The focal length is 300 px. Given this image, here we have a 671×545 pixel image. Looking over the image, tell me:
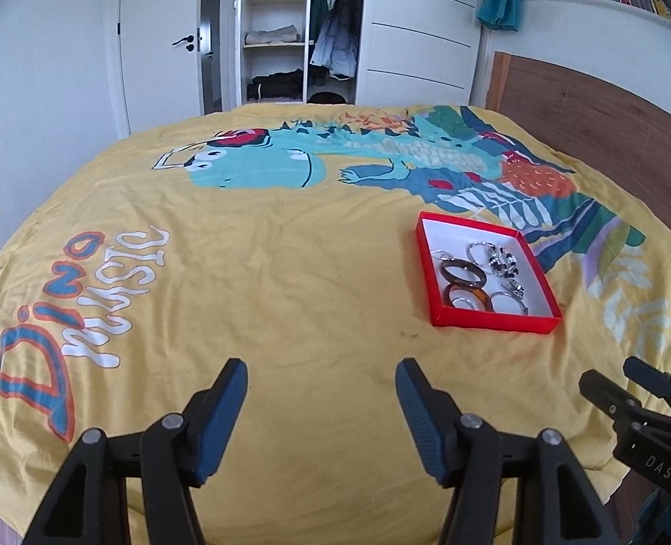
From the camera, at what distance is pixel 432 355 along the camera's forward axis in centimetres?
30.9

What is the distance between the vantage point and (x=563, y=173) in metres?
0.622

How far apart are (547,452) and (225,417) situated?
3.79 inches

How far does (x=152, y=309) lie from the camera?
31.5cm

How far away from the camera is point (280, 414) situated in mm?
244

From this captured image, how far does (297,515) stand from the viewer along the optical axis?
0.569 feet

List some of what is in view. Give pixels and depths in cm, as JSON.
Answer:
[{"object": "bed cover", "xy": [278, 270], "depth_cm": 39.6}, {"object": "red box", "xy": [495, 320], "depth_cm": 33.0}, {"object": "wardrobe", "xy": [300, 34], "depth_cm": 127.1}]

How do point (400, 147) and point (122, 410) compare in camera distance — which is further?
point (400, 147)

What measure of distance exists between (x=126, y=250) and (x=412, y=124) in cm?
106.2

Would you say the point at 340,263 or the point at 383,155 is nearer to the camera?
the point at 340,263

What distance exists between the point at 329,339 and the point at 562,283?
1.392 feet

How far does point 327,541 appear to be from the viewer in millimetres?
160

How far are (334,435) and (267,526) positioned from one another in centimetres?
10.3

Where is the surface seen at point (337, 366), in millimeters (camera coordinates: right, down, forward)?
(3, 96, 293)

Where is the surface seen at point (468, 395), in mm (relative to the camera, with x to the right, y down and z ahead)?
(142, 127, 270)

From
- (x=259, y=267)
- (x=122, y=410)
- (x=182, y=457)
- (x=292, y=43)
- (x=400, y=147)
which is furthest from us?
(x=292, y=43)

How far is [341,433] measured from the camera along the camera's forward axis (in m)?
0.236

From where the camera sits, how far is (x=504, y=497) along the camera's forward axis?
0.183 meters
